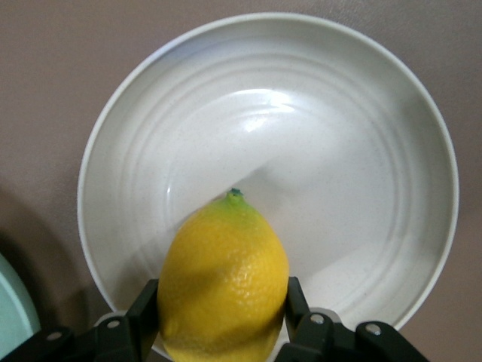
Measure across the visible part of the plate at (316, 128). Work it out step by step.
Real size ≈ 21.3 cm
Edge pixels: (84, 153), (458, 181)
Size in pixels = √((458 - 84)² + (181 - 153)²) = 375 px
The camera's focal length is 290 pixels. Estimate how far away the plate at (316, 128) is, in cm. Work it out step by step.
Distance from the camera = focal length · real size / size in pixels = 290 · 21.3 / 375 = 16.5 cm
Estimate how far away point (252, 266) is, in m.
0.127
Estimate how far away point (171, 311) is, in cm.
12.6
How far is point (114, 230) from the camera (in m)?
0.160
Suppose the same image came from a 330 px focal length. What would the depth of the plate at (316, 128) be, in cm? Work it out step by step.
Distance from the camera = focal length · real size / size in pixels = 330 · 21.3 / 375 = 18.7 cm
